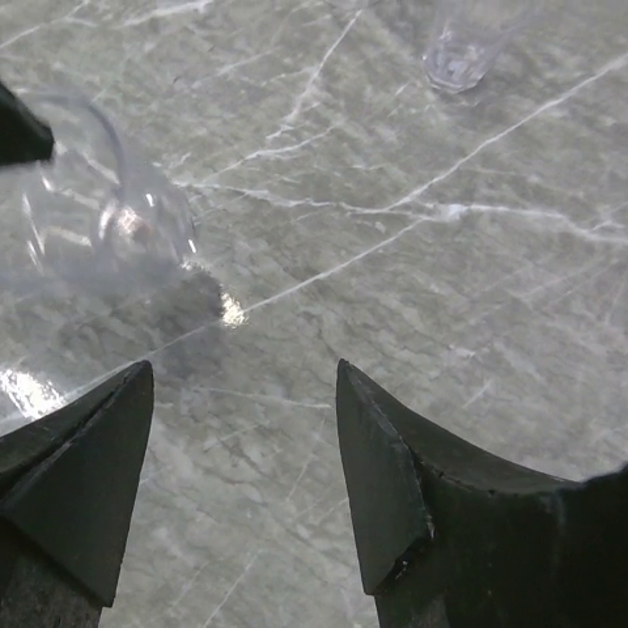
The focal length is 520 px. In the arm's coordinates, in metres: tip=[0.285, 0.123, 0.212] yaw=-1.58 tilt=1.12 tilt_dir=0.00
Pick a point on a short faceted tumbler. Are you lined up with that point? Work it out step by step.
Short faceted tumbler: at (472, 29)
Going straight down, the gripper lands at: (262, 413)
Offset right in the image ≈ 0.169 m
Offset up in the image ≈ 0.302 m
Image right, in the arm's axes = (cos(yaw), sin(yaw)) = (cos(-1.58), sin(-1.58)) = (-0.009, -1.000)
Image up, in the arm's axes = (-sin(yaw), cos(yaw)) = (1.000, -0.009)
Move = offset right × image right + offset up × image up = 0.169 × (-0.009, -1.000) + 0.302 × (1.000, -0.009) = (0.300, -0.172) m
Target = tip + move = (0.285, 0.123) + (0.300, -0.172) = (0.585, -0.049) m
Distance to move = √(0.300² + (-0.172)²) = 0.346 m
Lined up (within 0.02 m)? 0.346 ≥ 0.02, so no
